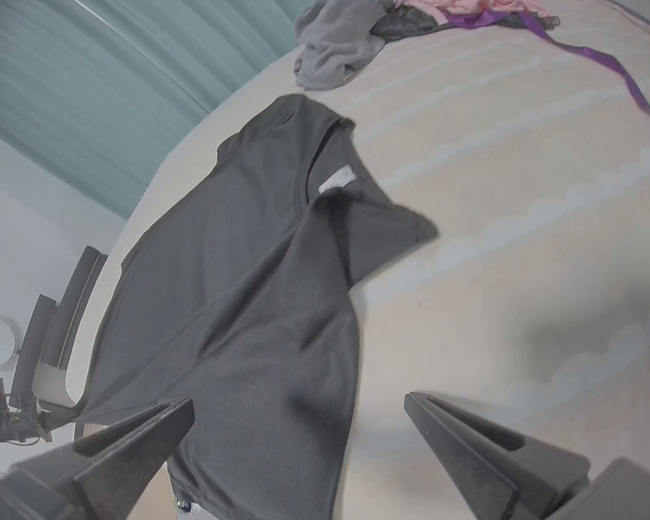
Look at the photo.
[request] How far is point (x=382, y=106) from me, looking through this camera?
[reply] About 22.4cm from the camera.
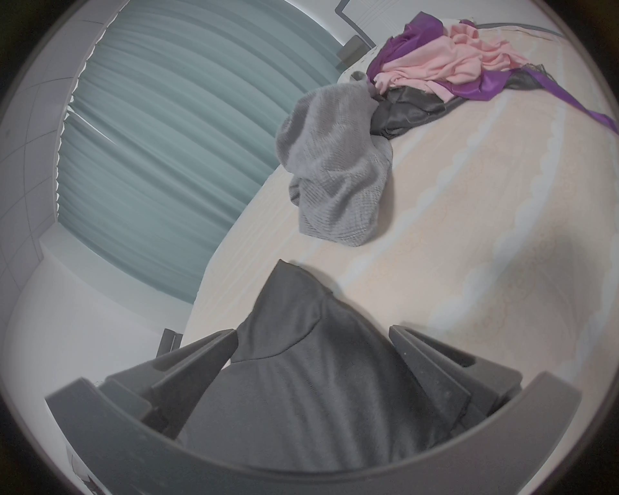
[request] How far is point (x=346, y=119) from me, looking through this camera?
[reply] About 15.6cm from the camera.
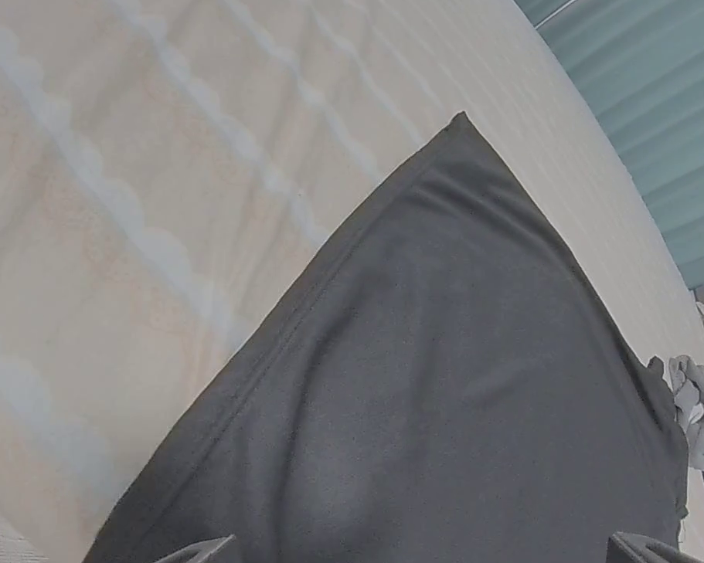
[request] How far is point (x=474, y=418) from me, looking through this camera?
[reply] About 22.1cm from the camera.
